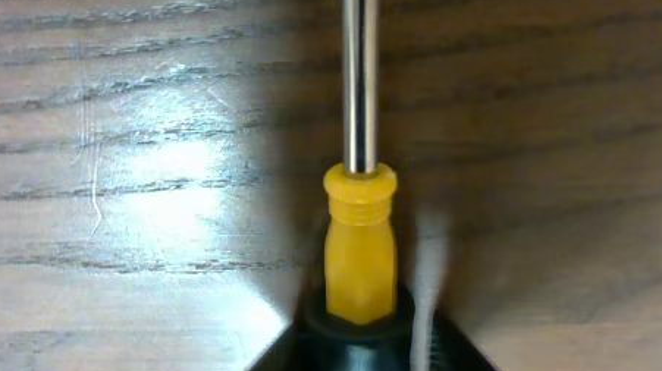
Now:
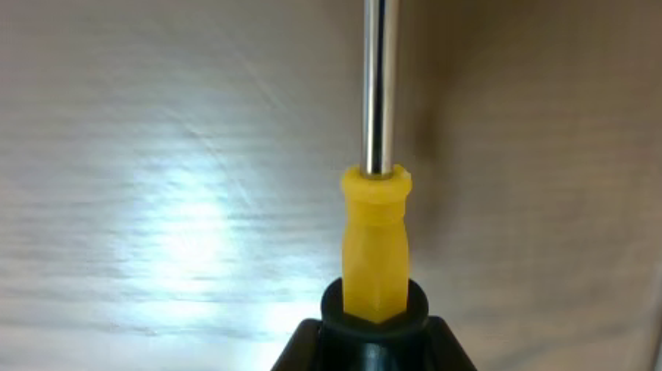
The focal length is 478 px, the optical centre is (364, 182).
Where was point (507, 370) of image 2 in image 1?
[601, 314]
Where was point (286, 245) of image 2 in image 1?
[145, 68]
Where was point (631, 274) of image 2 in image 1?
out of view
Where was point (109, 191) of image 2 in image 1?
out of view
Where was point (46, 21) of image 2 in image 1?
out of view
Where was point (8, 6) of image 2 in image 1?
out of view
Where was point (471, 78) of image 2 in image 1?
out of view
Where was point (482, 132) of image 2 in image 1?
out of view
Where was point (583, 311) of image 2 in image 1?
out of view
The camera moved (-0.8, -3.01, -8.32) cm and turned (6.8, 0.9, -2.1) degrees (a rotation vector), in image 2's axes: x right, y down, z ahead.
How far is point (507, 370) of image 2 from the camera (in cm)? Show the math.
In image 1: (601, 314)
Lens distortion: small
Without the rotation = (601, 314) rotated by (-6.8, -0.9, 2.1) degrees = (595, 385)
Parallax in x = 595 − 507 = 88 px
Pixels from centre = 595 − 364 = 231 px
Depth = (focal length × move right − pixels from centre × move ahead) / parallax = (478 × (-0.8) − 231 × (-8.32)) / 88 = (-382.4 − (-1921.92)) / 88 = 1539.52 / 88 = 17.5 cm
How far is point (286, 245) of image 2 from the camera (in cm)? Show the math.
In image 1: (145, 68)
Lens distortion: small
Without the rotation = (145, 68) rotated by (-6.8, -0.9, 2.1) degrees = (144, 118)
Parallax in x = 144 − 286 = -142 px
Pixels from centre = 144 − 364 = -220 px
Depth = (focal length × move right − pixels from centre × move ahead) / parallax = (478 × (-0.8) − (-220) × (-8.32)) / (-142) = (-382.4 − 1830.4) / (-142) = -2212.8 / (-142) = 15.6 cm
